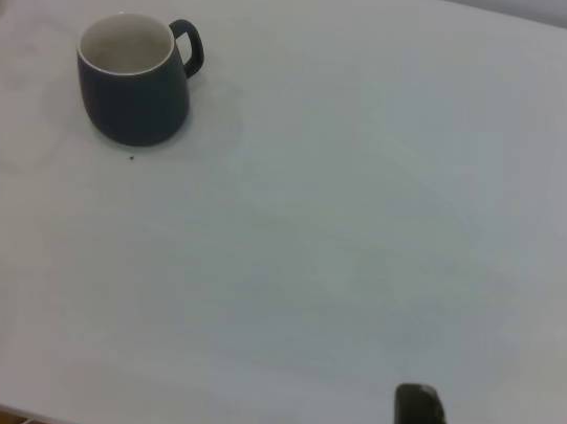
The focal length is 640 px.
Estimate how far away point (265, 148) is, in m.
0.60
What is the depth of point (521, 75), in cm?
67.7
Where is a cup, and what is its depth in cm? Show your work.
Position in the image: (133, 71)
Endpoints: (79, 72), (187, 86)
Apparent size = √((187 − 79)² + (86 − 72)²) = 109 px
Physical size ≈ 9.2 cm
Distance from the camera = focal length × physical size ÷ apparent size = 640 × 9.2 ÷ 109 = 54.0 cm
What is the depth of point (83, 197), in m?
0.56
